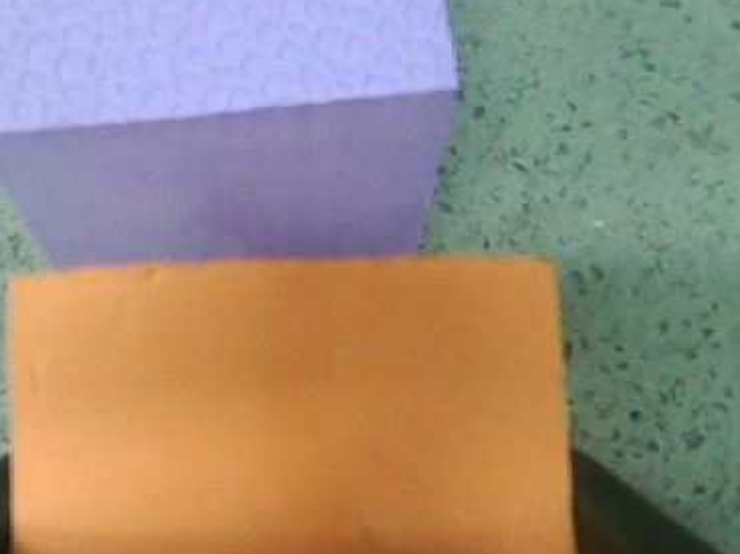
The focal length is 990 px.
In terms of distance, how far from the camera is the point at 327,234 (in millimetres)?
153

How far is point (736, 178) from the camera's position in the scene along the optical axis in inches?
7.28

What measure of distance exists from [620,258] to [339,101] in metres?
0.077

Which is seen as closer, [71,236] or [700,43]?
[71,236]

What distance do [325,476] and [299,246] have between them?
6.5cm

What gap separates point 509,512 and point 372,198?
0.191ft

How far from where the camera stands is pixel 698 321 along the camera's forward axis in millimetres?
174

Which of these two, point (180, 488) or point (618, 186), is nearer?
point (180, 488)

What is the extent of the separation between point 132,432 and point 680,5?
149mm

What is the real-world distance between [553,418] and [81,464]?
0.047 meters

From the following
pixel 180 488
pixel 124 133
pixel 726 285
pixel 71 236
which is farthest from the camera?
pixel 726 285

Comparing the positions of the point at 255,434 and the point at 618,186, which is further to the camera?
the point at 618,186

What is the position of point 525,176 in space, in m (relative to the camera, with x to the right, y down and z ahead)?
(0.028, -0.018, 0.183)

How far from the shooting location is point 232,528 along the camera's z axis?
95mm

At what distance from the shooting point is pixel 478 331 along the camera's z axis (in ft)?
0.331

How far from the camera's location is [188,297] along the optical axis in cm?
9.7

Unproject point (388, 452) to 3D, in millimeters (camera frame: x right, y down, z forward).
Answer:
(2, 17, 98)

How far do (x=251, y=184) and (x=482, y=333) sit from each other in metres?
0.047

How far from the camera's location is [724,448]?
0.545 ft

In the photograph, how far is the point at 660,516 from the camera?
0.099m

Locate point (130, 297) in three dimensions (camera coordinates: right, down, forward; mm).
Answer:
(-24, 2, 96)

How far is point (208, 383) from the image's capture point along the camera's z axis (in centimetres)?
9.6

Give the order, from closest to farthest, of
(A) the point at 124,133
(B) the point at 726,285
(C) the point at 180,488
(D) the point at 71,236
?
1. (C) the point at 180,488
2. (A) the point at 124,133
3. (D) the point at 71,236
4. (B) the point at 726,285
